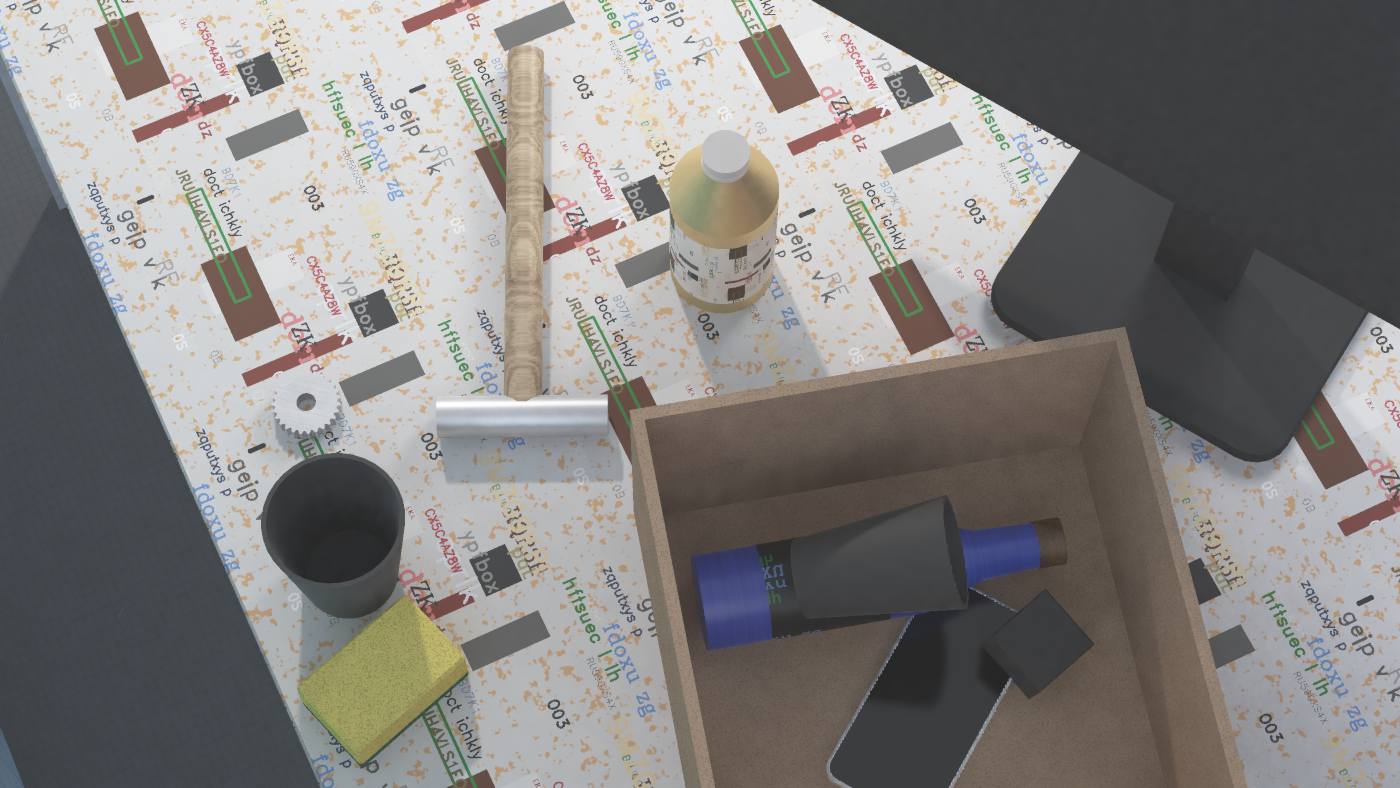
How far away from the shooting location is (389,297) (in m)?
1.884

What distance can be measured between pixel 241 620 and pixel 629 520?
39.41 inches

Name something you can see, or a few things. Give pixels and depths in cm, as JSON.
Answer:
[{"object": "cup", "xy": [337, 532], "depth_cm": 181.5}, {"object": "monitor", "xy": [1235, 166], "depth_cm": 170.9}]

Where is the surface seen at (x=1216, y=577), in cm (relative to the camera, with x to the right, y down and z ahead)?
(33.0, 11.7, 181.2)

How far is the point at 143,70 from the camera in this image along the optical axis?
76.73 inches

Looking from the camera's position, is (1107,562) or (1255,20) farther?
(1107,562)

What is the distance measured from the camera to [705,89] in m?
1.946

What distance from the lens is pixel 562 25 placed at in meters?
1.965

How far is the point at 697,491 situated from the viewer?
179.3cm

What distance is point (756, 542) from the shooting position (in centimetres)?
181.6

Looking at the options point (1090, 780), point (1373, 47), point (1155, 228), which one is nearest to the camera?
point (1373, 47)

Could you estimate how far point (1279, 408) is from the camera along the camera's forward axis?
184.7 cm

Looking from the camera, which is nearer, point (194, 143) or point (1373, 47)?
point (1373, 47)

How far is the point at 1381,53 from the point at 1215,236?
300 millimetres

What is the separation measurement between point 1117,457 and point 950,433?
109 mm

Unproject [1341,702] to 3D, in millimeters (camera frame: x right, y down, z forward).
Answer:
(402, 194, 1780)

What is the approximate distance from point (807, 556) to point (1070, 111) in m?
0.329

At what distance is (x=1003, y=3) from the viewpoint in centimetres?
170.9
